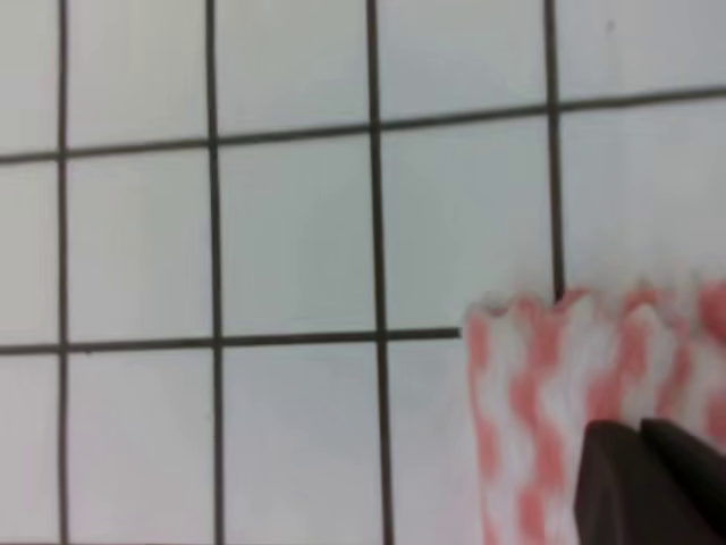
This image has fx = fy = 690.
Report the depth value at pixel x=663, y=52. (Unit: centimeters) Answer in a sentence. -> The distance between the camera and pixel x=663, y=52 comes out to 14.9 cm.
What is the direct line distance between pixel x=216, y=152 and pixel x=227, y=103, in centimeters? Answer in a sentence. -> A string stretched from pixel x=216, y=152 to pixel x=227, y=103 would measure 1.2 cm.
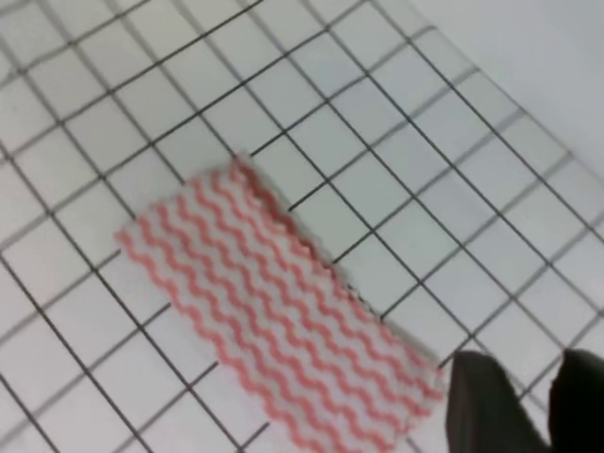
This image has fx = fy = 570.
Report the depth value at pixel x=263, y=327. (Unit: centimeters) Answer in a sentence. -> The distance between the camera and pixel x=263, y=327 comes out to 36.0 cm.
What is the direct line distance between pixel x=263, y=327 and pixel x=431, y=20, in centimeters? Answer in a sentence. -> A string stretched from pixel x=263, y=327 to pixel x=431, y=20 would measure 26.0 cm.
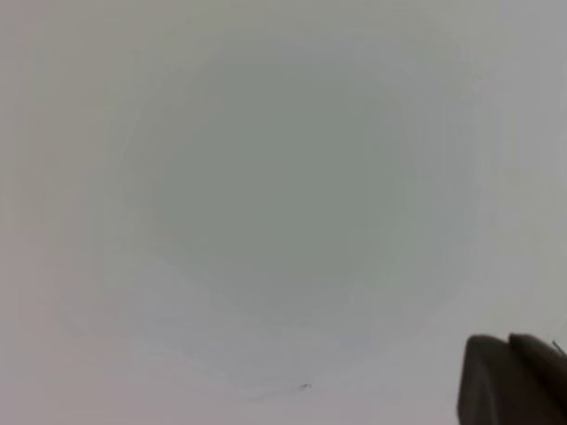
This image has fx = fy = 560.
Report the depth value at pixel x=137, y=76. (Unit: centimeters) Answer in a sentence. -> The distance between the camera and pixel x=137, y=76 comes out to 40.4 cm.
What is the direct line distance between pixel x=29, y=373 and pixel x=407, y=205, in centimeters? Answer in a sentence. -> A string stretched from pixel x=29, y=373 to pixel x=407, y=205 would measure 33.7 cm.
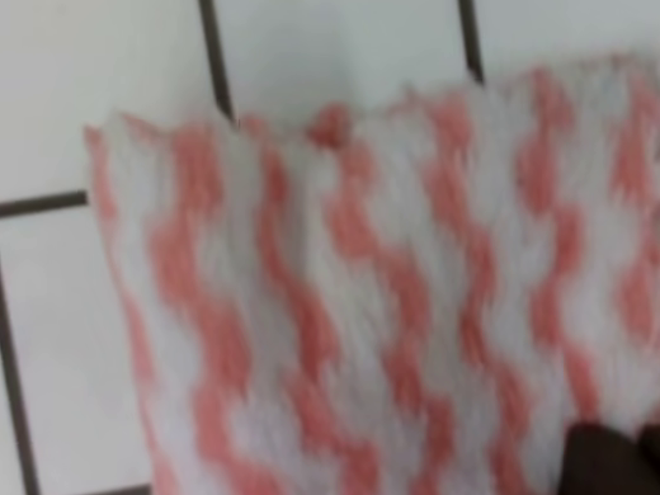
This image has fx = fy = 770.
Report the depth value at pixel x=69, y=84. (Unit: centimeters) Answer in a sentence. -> The distance between the camera and pixel x=69, y=84 comes out to 11.9 cm.
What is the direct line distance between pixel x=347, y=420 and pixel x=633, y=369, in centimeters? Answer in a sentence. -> A string stretched from pixel x=347, y=420 to pixel x=633, y=369 would measure 5.0 cm.
